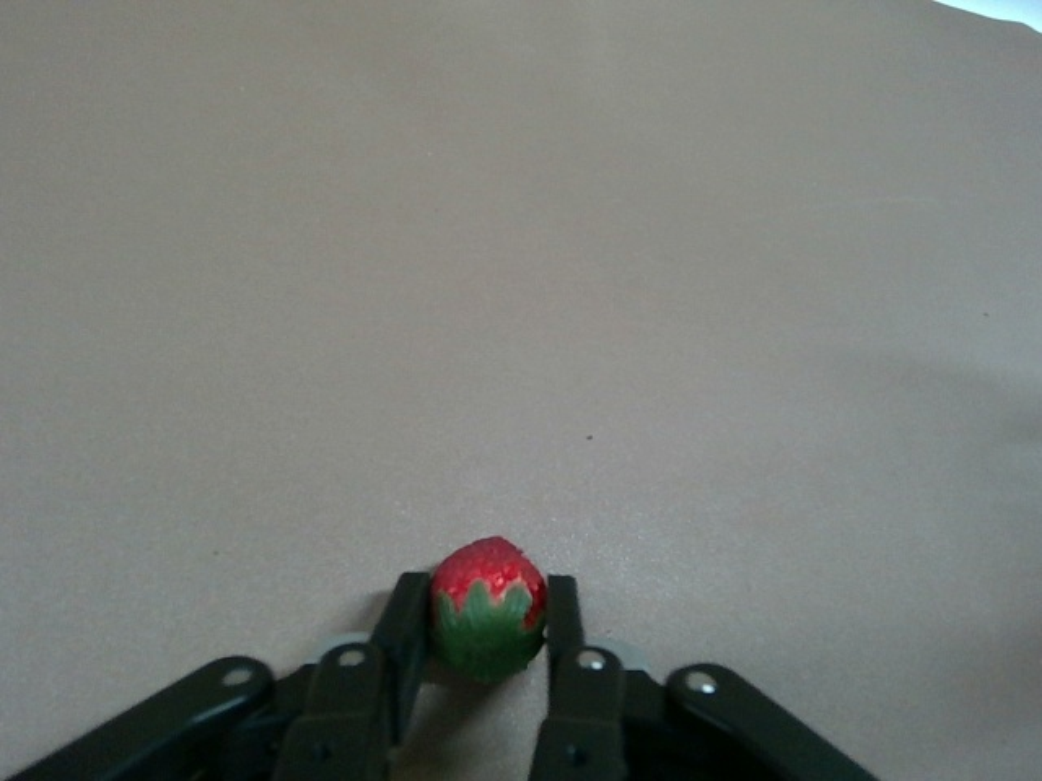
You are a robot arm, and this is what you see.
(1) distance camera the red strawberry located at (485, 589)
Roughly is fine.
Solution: Close to 6 inches.
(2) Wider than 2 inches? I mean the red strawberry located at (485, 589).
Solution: no
